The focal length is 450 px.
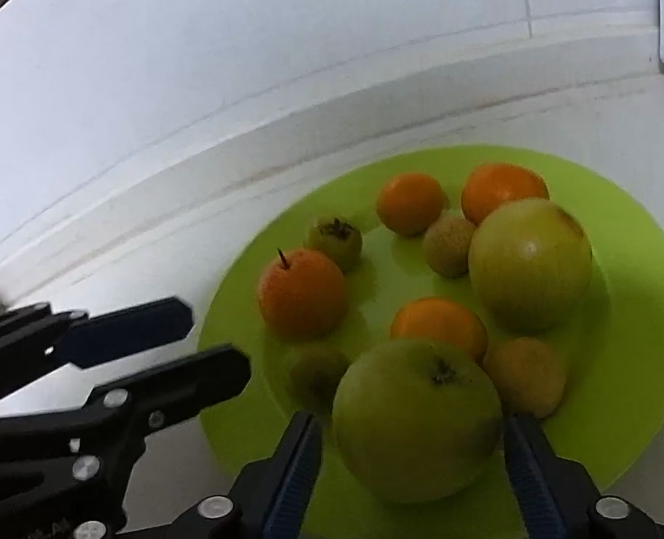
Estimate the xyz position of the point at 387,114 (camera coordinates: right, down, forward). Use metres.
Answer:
(0.039, -0.119, 0.325)

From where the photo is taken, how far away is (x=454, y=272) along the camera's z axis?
0.633 feet

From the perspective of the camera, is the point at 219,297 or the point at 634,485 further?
the point at 219,297

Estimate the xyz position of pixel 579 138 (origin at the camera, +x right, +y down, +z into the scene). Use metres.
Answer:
(0.161, -0.091, 0.256)

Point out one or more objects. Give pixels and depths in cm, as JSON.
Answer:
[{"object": "green plate", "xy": [646, 310], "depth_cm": 13.7}]

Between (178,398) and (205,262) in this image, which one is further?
(205,262)

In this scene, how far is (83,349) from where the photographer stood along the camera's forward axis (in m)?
0.15

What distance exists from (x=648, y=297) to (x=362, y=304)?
4.96 inches

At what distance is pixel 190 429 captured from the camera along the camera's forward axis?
198 mm

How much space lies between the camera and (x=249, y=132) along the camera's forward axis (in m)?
0.33

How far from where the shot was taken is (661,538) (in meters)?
0.05

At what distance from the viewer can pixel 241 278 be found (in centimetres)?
23.4

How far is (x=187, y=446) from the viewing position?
191 mm

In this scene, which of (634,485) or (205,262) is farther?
(205,262)

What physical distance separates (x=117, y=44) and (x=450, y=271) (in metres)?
0.29

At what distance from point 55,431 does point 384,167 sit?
0.724 feet

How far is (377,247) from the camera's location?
0.23m

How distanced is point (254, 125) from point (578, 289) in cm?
26.6
